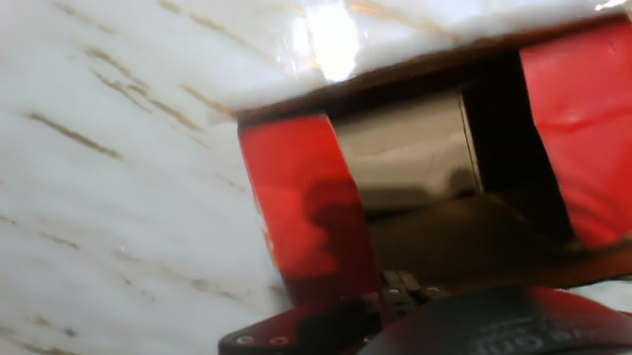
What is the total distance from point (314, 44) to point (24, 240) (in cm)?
31.9

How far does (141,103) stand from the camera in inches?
15.49

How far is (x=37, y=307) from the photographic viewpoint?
420 millimetres

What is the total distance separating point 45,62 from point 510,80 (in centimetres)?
40.2

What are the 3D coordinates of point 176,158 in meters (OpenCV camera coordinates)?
(-0.131, -0.019, 0.400)

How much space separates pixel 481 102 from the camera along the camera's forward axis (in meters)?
0.39

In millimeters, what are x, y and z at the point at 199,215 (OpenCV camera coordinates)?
(-111, 33, 407)

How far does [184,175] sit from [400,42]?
0.22 m

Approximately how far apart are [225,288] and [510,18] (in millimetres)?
347

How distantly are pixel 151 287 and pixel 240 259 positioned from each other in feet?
0.29

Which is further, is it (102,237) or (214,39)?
(102,237)

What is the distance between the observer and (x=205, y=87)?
1.283 feet

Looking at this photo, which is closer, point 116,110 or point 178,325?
point 116,110

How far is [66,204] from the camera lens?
40.6cm

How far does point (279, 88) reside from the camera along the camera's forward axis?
0.39 metres

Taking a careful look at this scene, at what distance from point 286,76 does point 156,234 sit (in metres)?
0.19

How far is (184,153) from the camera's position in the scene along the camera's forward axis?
0.40m

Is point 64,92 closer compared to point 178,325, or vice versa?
point 64,92

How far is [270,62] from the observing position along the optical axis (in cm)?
38.8

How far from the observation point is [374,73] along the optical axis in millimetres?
388

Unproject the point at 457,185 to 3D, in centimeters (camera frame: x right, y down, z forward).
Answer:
(12.1, 0.6, 39.9)
